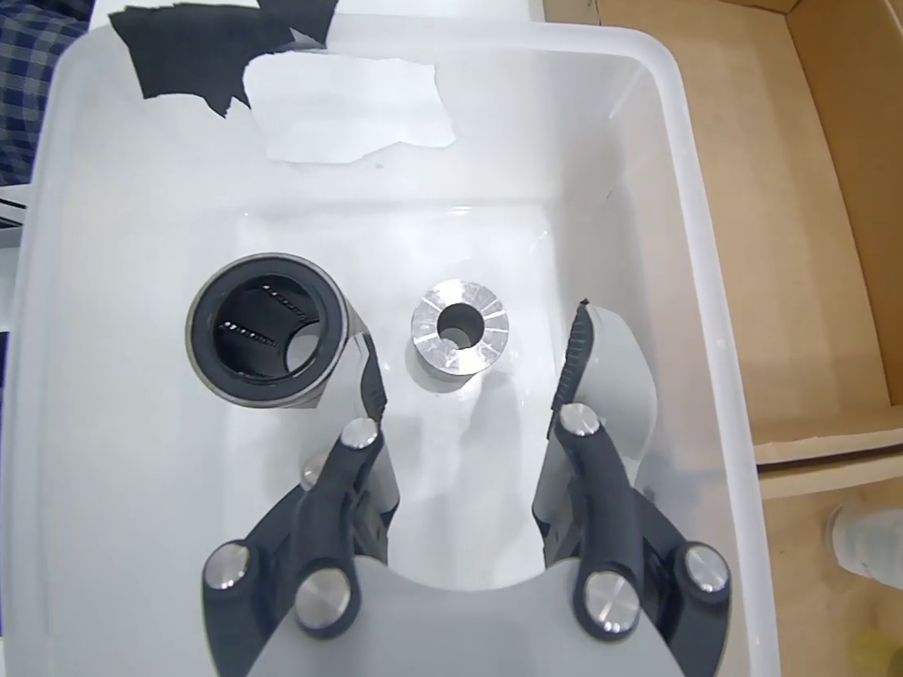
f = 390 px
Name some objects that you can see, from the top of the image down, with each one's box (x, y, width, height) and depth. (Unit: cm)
- white paper piece: [244, 51, 211, 112]; 14.0 cm
- silver metal cylinder: [185, 253, 179, 155]; 15.7 cm
- silver metal cylinder: [411, 279, 98, 102]; 16.0 cm

